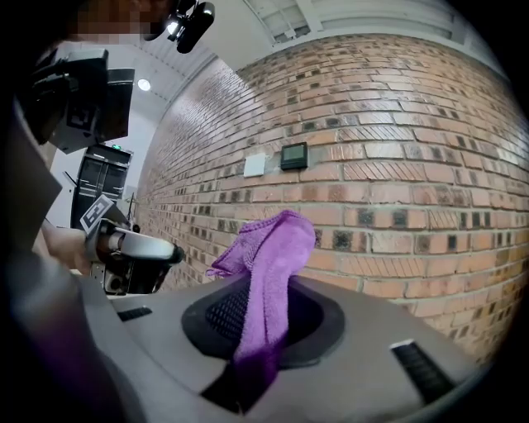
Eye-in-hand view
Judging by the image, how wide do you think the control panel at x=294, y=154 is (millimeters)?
about 89 mm
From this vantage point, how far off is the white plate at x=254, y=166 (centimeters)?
about 46.3 cm
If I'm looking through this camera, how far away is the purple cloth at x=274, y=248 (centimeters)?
about 9.5 cm
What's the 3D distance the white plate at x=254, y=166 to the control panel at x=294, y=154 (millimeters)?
about 160 mm
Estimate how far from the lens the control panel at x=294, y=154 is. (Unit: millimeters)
about 378 mm
